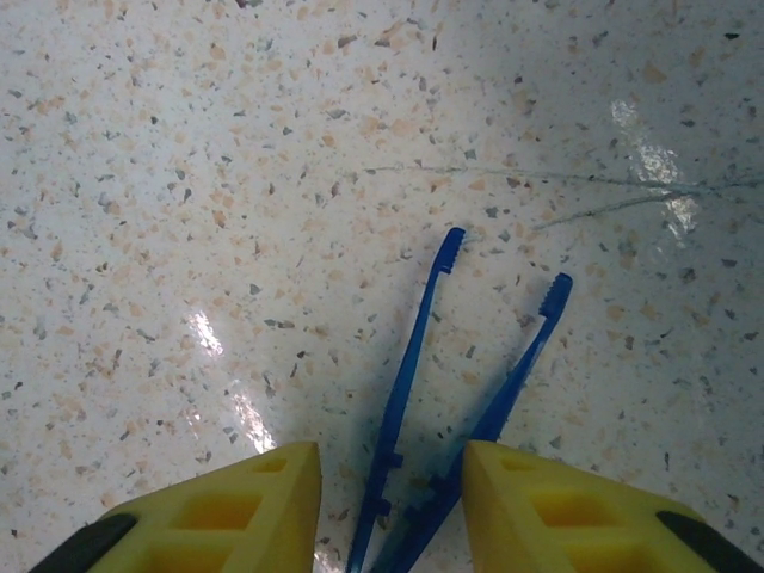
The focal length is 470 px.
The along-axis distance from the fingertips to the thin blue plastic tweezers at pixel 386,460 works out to 0.9 cm.
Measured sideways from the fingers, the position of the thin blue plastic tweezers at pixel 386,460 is 0.1 cm to the left.
